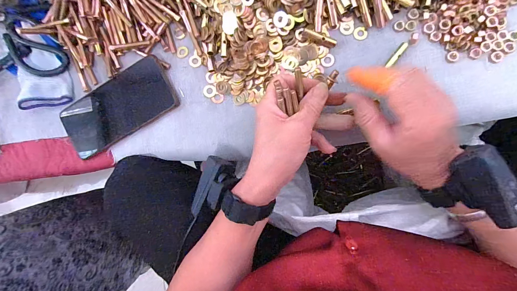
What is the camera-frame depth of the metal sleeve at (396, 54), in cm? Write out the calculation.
Opposite edges: (407, 41), (386, 67)
True span parallel to the image plane ≈ 4.0 cm
Span in pixels = √((407 − 386)² + (67 − 41)²) = 33 px
Focal length ≈ 270 px
Distance = focal length × true span / span in pixels = 270 × 4.0 / 33 = 32.7 cm
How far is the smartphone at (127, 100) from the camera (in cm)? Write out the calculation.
Opposite edges: (68, 137), (168, 77)
True span parallel to the image plane ≈ 16.3 cm
Span in pixels = √((168 − 68)² + (137 − 77)²) = 117 px
Distance = focal length × true span / span in pixels = 270 × 16.3 / 117 = 37.6 cm
